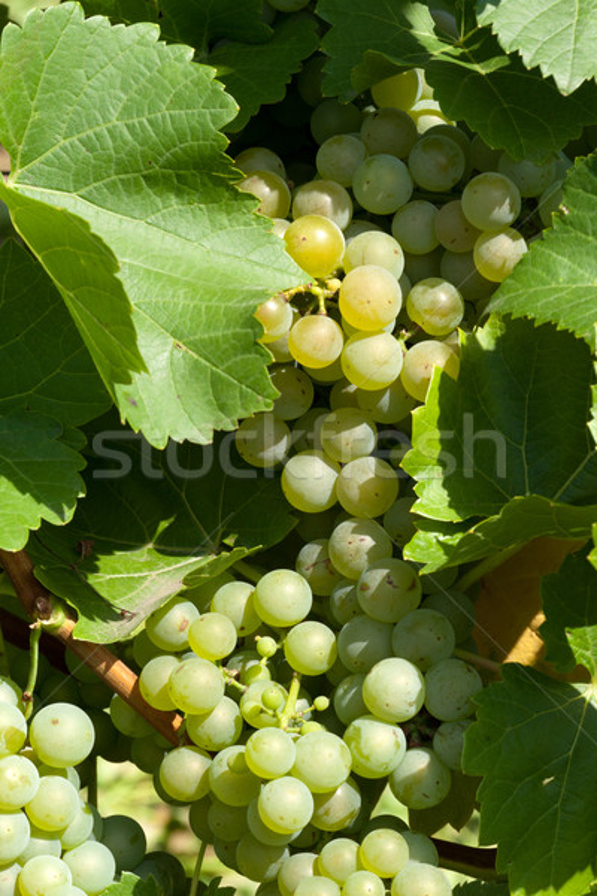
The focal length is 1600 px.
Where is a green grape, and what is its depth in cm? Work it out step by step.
Location: (394, 690)
Opposite edges: (390, 720), (397, 657)
Apparent span = √((397 - 390)² + (720 - 657)²) = 63 px
Actual span ≈ 1.4 cm
Depth = focal length × actual span / apparent span = 1600 × 1.4 / 63 = 35.6 cm
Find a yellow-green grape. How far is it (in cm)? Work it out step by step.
Location: (369, 297)
Opposite edges: (367, 330), (372, 265)
Apparent span = √((372 - 367)² + (330 - 265)²) = 65 px
Actual span ≈ 1.5 cm
Depth = focal length × actual span / apparent span = 1600 × 1.5 / 65 = 36.9 cm
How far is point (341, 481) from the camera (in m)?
0.38
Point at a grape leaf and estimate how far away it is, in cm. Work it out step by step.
Location: (154, 526)
Opposite edges: (47, 586), (258, 472)
Apparent span = √((258 - 47)² + (586 - 472)²) = 240 px
Actual span ≈ 5.9 cm
Depth = focal length × actual span / apparent span = 1600 × 5.9 / 240 = 39.3 cm
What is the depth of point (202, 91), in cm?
36.0
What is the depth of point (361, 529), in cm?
38.1
